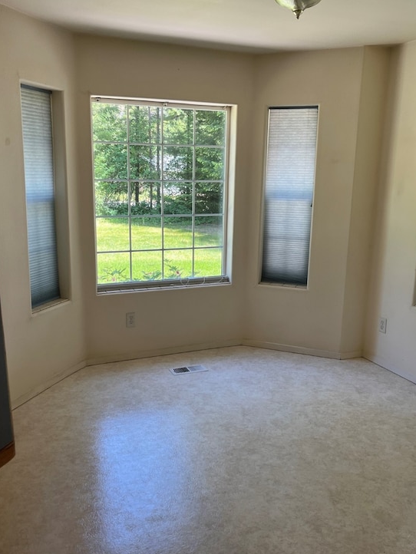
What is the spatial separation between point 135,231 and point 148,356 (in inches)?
41.9

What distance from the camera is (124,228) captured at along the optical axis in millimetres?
3492

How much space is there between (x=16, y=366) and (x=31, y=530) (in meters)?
1.19

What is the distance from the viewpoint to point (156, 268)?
12.1 ft

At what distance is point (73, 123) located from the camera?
10.2 feet

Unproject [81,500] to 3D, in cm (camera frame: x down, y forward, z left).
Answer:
(103, 200, 58)

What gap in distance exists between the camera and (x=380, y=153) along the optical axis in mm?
3508

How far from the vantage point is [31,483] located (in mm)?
2108

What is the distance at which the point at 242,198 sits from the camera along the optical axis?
3753 millimetres

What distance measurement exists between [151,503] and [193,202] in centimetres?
239

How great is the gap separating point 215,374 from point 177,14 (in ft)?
8.05

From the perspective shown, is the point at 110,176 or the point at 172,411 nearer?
the point at 172,411

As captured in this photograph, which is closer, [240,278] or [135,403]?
[135,403]

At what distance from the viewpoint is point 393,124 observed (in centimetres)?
339

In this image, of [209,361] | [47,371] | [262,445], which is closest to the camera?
[262,445]

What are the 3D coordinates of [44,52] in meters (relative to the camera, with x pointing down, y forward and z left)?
(-1.45, 2.79, 1.05)

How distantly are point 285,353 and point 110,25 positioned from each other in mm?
2850

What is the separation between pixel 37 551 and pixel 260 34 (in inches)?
124

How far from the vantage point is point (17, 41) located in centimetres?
257

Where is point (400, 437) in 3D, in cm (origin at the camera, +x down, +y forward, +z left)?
(95, 262, -113)

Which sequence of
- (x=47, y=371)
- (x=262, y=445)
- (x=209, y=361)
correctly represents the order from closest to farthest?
(x=262, y=445) → (x=47, y=371) → (x=209, y=361)

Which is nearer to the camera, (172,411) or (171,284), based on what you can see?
(172,411)

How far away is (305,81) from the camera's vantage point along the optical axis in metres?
3.46
